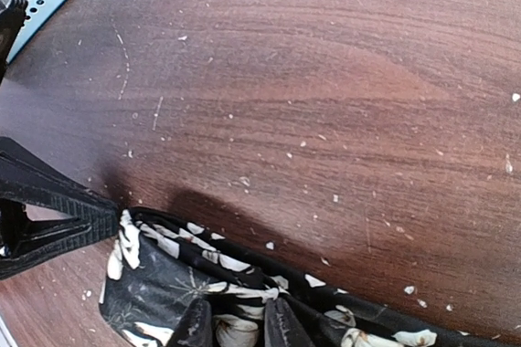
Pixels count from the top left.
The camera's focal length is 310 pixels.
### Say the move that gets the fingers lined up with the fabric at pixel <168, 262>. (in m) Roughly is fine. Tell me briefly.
Move the gripper 0.02 metres left and 0.01 metres up.

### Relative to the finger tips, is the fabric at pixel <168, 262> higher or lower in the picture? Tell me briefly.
The fabric at pixel <168, 262> is higher in the picture.

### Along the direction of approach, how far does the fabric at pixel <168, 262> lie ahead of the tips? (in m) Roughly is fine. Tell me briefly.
0.01 metres.

